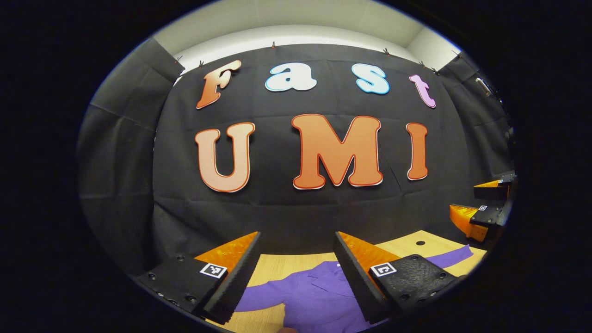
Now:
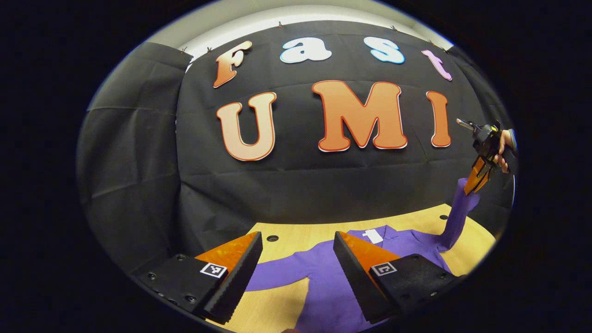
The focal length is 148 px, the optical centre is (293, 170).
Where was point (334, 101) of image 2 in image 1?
[312, 137]
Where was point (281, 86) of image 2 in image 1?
[262, 116]
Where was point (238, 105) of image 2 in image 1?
[217, 132]
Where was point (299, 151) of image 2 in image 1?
[273, 186]
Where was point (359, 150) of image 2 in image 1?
[334, 188]
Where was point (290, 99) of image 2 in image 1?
[268, 132]
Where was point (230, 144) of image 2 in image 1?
[205, 172]
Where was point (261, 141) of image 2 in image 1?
[235, 173]
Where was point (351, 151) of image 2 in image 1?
[326, 189]
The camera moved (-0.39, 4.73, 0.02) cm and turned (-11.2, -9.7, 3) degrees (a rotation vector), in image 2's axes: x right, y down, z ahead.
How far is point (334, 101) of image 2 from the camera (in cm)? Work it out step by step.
In image 1: (312, 137)
Lens distortion: too large to triangulate
Depth by eye: about 51.6 cm
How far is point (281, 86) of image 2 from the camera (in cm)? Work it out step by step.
In image 1: (262, 116)
Lens distortion: too large to triangulate
Depth by eye: about 55.4 cm
